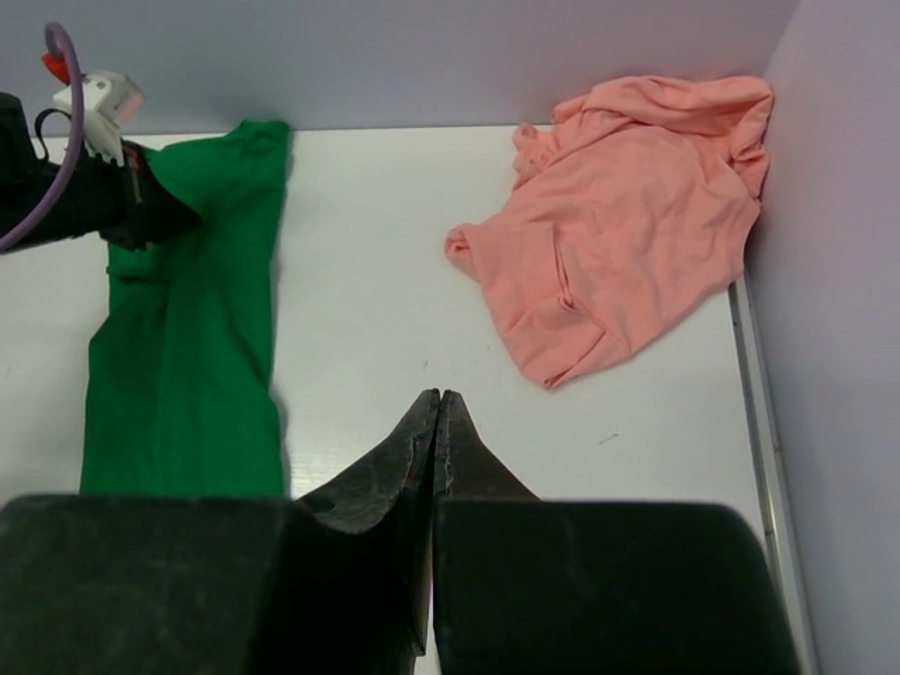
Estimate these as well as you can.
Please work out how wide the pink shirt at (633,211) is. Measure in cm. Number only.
33.2

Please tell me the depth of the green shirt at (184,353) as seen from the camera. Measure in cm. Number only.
53.6

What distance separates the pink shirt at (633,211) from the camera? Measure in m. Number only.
0.544

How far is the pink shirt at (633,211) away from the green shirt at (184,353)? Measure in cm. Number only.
46.1

